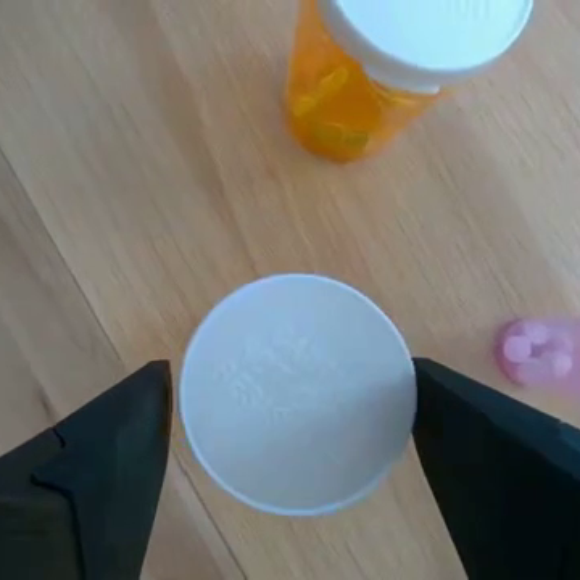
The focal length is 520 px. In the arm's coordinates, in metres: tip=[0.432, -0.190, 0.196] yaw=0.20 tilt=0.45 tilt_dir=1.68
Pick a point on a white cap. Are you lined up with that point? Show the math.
White cap: at (300, 392)
Spot straight below the gripper: (298, 381)
Error right in the image: about -0.004 m
Error up in the image: about 0.001 m
Image right, in the arm's axes = (cos(yaw), sin(yaw)) = (cos(0.20), sin(0.20)) = (0.980, 0.199)
Image up, in the arm's axes = (-sin(yaw), cos(yaw)) = (-0.199, 0.980)
Move = error right * image right + error up * image up = -0.004 * (0.980, 0.199) + 0.001 * (-0.199, 0.980) = (-0.004, 0.000) m
Goal = tip + move = (0.432, -0.190) + (-0.004, 0.000) = (0.428, -0.190) m
Distance to move = sqrt((-0.004)^2 + 0.000^2) = 0.004 m
Lined up (within 0.02 m)? 0.004 < 0.02, so yes
